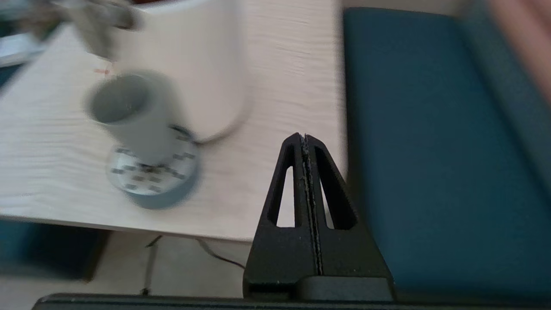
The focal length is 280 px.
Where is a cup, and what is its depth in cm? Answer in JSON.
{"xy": [127, 106], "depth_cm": 35.2}
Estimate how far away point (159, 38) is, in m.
0.300
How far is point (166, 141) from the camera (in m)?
0.368
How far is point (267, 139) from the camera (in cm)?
46.1
